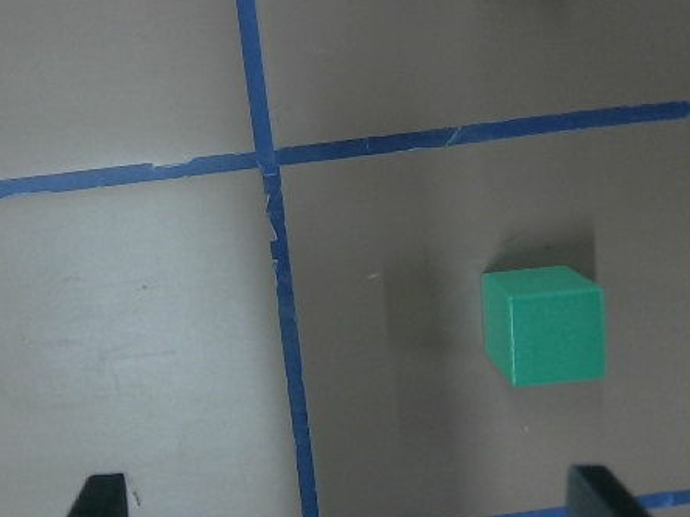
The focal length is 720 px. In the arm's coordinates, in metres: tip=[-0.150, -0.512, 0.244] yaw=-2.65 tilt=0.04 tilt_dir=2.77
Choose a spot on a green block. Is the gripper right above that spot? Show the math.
Green block: pixel (541, 314)
Spot straight below the gripper: (297, 264)
Error right in the picture ≈ 0.122 m
Error up in the picture ≈ -0.019 m
Picture right, in the arm's axes = (cos(yaw), sin(yaw)) = (cos(-2.65), sin(-2.65)) = (-0.882, -0.472)
Picture up, in the arm's axes = (-sin(yaw), cos(yaw)) = (0.472, -0.882)
Move = error right × picture right + error up × picture up = 0.122 × (-0.882, -0.472) + (-0.019) × (0.472, -0.882) = (-0.117, -0.041) m
New position = tip + move = (-0.150, -0.512) + (-0.117, -0.041) = (-0.267, -0.553) m
Distance to move = √((-0.117)² + (-0.041)²) = 0.124 m
Lined up (within 0.02 m)? 0.124 ≥ 0.02, so no
